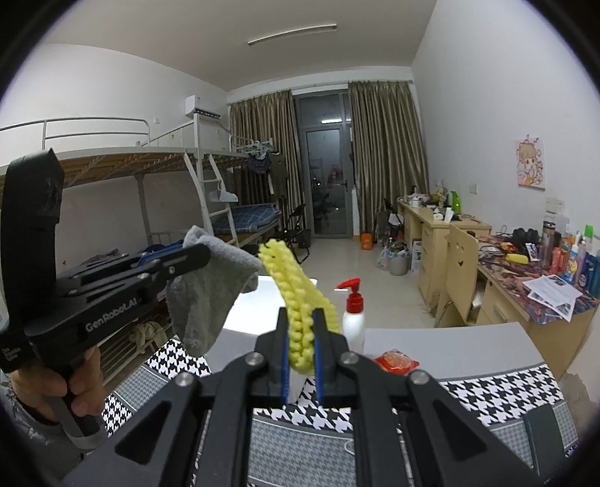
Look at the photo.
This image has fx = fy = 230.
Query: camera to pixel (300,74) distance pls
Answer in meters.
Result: About 3.162 meters
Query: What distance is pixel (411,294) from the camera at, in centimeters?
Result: About 201.1 centimeters
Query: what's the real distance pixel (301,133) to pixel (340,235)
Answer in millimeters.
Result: About 1948 millimeters
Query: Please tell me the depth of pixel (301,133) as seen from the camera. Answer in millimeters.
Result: About 3611 millimeters
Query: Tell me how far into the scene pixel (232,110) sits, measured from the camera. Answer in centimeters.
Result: About 360.2 centimeters
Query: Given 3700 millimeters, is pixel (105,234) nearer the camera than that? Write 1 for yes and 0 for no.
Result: 1
